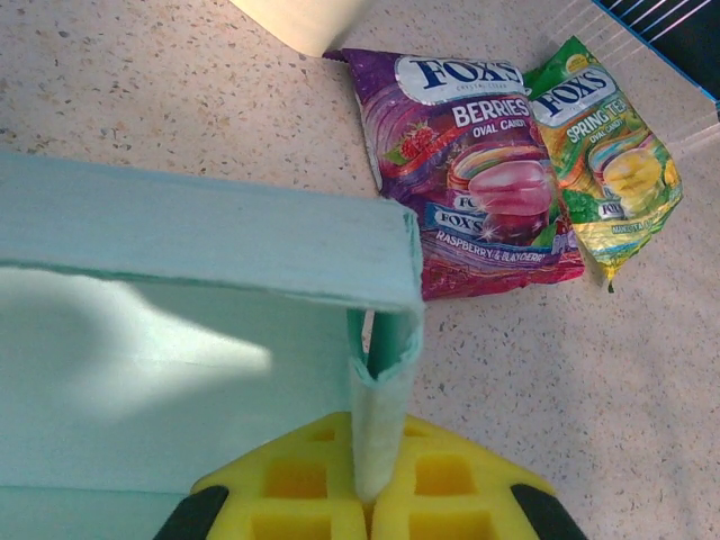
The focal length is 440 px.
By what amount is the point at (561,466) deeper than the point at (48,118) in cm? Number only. 8.3
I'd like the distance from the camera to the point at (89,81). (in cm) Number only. 18.2
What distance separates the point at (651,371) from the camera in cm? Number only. 32.2
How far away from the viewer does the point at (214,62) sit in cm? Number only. 21.3
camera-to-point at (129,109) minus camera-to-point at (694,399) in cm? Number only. -15.3
